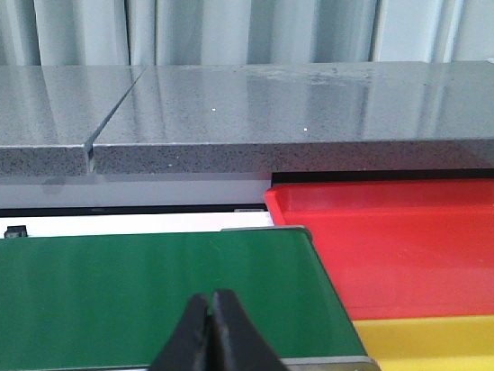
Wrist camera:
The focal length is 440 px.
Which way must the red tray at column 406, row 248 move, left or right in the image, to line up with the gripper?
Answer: Left
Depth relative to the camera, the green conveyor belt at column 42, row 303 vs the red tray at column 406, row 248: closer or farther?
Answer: Closer
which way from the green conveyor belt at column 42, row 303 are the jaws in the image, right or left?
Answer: Right
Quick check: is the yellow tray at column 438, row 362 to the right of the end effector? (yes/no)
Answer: Yes
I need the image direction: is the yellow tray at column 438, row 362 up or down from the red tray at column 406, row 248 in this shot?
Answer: Down
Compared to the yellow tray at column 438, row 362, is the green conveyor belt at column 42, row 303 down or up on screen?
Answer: Up
